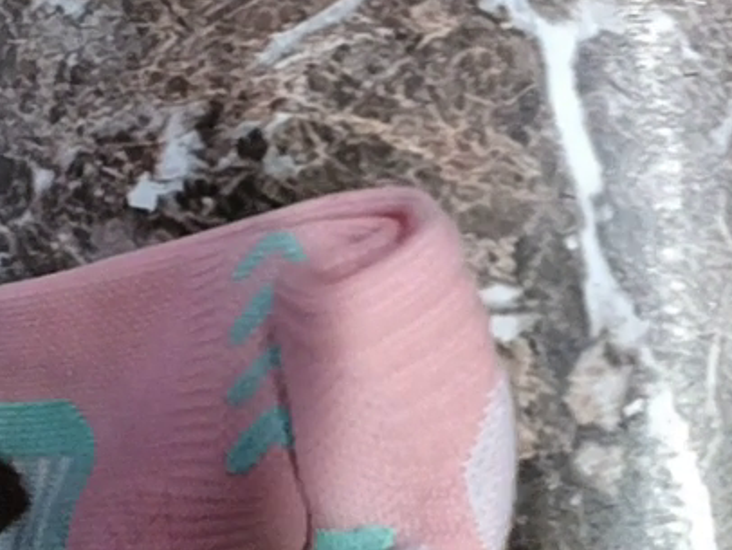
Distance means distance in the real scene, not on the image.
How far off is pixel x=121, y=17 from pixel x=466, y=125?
Just about 7.1 centimeters.

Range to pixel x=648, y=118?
Depth: 9.6 centimeters.

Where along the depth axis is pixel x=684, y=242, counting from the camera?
Pixel x=684, y=242 sits about 9.6 centimeters away.

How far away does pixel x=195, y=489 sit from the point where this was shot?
About 9.1 centimeters.

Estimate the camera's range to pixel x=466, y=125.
Pixel x=466, y=125 sits about 10.1 centimeters away.

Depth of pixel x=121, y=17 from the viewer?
Maybe 11.0 centimeters.

